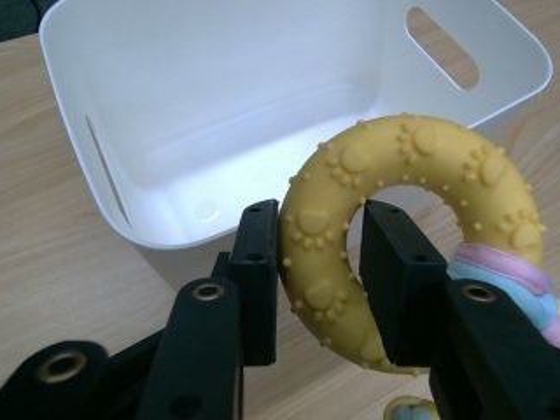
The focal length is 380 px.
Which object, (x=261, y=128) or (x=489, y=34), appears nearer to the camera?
(x=489, y=34)

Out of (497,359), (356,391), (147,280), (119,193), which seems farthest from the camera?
(147,280)

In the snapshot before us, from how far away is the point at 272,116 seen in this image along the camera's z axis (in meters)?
0.360

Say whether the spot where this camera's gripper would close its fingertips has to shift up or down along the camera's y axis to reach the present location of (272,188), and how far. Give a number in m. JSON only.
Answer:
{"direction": "up", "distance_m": 0.027}

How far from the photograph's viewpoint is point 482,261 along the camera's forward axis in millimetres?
84

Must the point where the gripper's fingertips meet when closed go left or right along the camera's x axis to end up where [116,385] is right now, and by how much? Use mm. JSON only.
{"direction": "left", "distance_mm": 37}

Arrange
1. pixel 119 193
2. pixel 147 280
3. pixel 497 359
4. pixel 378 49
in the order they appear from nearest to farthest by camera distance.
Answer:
pixel 497 359 < pixel 119 193 < pixel 147 280 < pixel 378 49

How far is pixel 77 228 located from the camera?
310mm

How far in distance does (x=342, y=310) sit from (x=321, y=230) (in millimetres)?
20

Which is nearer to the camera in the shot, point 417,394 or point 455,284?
point 455,284

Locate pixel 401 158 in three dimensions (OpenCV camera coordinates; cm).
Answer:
(2.8, -1.2, 8.8)

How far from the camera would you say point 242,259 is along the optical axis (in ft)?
0.248

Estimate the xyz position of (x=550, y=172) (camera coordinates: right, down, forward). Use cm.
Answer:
(26.1, -3.6, 36.2)

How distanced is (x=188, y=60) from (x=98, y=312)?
20.0 centimetres

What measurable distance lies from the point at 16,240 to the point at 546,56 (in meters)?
0.388

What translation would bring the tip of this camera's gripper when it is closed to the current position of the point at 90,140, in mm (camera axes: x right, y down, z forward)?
(-112, -45, 90)

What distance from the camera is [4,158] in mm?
335

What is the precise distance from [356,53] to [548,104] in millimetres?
227

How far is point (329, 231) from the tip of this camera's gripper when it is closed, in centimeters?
2.3

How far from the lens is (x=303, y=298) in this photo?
0.091 meters

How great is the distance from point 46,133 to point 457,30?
1.162 ft

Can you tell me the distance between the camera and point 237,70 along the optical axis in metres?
0.316

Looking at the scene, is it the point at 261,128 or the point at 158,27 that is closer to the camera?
the point at 158,27

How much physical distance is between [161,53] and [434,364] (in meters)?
0.270

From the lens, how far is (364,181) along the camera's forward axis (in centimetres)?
9.0

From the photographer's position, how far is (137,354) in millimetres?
65

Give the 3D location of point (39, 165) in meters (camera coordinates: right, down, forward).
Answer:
(-0.212, -0.039, 0.334)
